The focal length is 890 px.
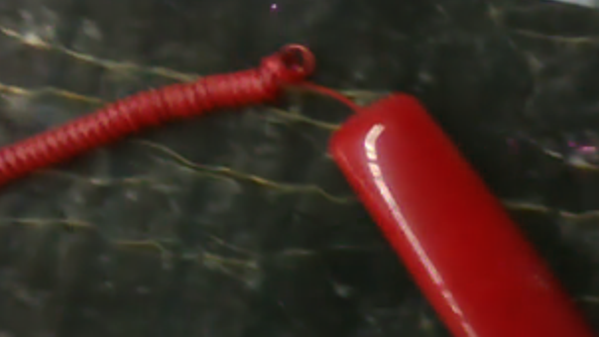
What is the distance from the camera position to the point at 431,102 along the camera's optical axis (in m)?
0.418

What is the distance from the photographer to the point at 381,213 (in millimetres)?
385

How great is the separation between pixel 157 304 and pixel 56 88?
0.111m

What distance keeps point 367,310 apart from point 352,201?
50 mm

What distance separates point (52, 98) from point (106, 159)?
0.039 meters

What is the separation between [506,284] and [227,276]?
12.3 centimetres

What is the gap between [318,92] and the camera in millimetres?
416

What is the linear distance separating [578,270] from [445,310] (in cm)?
7.5

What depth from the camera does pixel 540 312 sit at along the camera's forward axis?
0.372 meters

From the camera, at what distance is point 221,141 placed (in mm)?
413

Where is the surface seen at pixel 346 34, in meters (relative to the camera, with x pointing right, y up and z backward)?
(0.022, 0.063, -0.420)

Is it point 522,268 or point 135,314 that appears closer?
point 522,268

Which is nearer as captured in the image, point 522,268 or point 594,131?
point 522,268

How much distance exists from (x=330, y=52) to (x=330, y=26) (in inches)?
0.49

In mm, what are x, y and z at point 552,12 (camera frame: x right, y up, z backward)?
(119, 73, -424)

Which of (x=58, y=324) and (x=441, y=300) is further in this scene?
(x=58, y=324)

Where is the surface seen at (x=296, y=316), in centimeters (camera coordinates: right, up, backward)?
(-0.1, -6.7, -40.6)

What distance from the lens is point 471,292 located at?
37.2cm

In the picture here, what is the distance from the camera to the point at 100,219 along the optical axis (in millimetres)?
407

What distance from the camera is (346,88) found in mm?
417

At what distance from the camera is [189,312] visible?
0.405m
